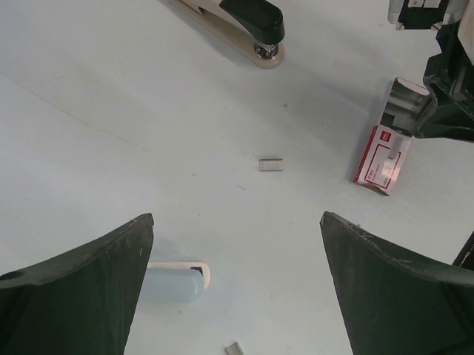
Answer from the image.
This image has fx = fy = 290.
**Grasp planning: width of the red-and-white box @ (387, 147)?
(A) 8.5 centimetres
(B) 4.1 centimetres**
(B)

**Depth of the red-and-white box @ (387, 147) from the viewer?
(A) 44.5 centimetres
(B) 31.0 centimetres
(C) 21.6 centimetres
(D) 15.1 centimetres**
(B)

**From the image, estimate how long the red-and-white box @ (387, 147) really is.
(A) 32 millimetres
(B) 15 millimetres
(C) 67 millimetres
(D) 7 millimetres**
(C)

